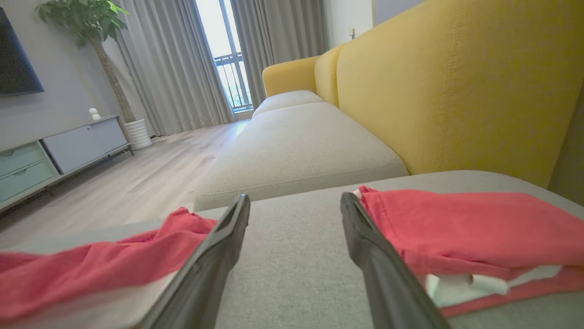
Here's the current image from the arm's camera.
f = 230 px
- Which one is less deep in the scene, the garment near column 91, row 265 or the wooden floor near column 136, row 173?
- the garment
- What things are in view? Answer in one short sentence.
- A sofa, red and white cloth, a low cabinet, a potted plant, curtains, a window, part of a dark screen and two gripper fingers are in view.
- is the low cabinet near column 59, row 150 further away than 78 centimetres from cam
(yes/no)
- yes
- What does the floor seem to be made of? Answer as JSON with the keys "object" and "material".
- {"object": "floor", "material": "wood"}
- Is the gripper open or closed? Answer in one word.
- Open
